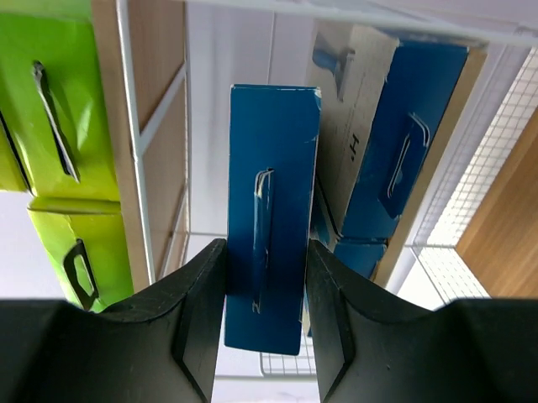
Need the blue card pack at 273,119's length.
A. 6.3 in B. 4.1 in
B. 4.1 in
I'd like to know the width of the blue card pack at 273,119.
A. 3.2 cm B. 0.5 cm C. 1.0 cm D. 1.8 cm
A. 3.2 cm
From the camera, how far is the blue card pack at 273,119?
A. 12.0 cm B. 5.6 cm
A. 12.0 cm
